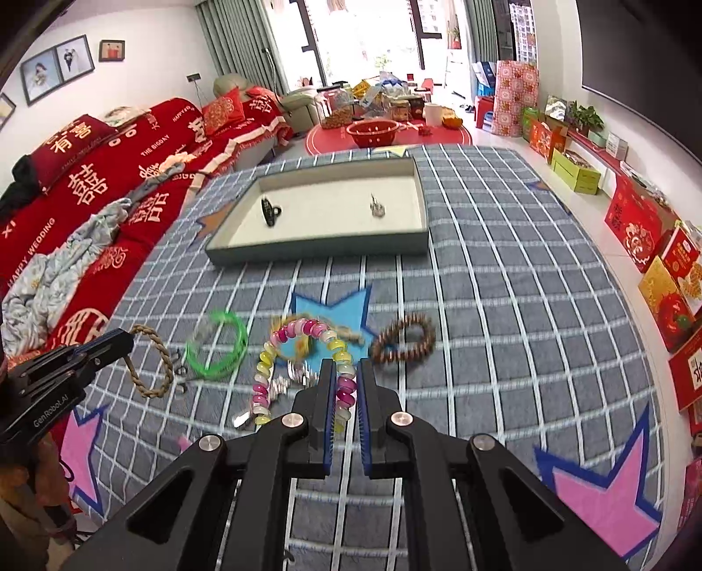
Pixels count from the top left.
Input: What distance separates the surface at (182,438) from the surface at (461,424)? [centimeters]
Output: Estimated: 25.1 cm.
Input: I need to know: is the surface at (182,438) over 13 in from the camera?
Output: no
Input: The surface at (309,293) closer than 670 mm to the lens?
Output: yes
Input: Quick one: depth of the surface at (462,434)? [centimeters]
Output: Depth: 17.2 cm.
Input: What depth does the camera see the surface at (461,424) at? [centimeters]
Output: Estimated at 17.6 cm.
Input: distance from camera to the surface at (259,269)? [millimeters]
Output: Depth: 332 mm.
